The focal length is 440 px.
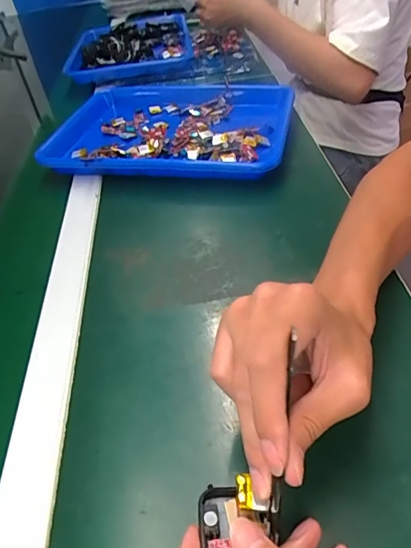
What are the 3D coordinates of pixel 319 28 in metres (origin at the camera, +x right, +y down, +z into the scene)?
(0.205, -0.442, 0.782)

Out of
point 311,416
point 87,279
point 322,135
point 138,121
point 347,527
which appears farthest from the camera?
point 322,135

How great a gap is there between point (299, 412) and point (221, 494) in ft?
0.220

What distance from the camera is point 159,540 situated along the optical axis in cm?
27.0

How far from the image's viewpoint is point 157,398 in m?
0.342

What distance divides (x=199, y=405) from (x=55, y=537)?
0.408ft

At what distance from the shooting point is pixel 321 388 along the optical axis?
243 mm

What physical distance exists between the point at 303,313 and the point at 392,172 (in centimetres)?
26.1

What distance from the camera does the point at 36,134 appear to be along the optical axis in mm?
1854

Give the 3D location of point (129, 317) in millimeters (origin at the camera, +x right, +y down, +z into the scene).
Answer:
(-69, 39, 402)

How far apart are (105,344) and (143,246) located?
0.423ft

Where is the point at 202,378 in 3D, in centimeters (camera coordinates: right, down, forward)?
(-0.2, 8.3, 34.9)

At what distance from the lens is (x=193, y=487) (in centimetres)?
29.1

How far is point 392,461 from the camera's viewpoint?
28.7cm

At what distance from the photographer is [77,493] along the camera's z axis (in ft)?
0.966

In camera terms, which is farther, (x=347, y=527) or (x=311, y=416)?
(x=347, y=527)

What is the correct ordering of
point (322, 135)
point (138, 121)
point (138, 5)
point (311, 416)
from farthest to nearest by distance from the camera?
point (138, 5), point (322, 135), point (138, 121), point (311, 416)

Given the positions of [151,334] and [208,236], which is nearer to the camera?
[151,334]

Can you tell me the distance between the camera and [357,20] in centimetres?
69.1

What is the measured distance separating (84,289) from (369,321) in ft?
0.898

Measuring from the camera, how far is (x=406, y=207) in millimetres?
392

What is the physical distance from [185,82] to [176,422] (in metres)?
0.670

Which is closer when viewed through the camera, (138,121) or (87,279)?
(87,279)
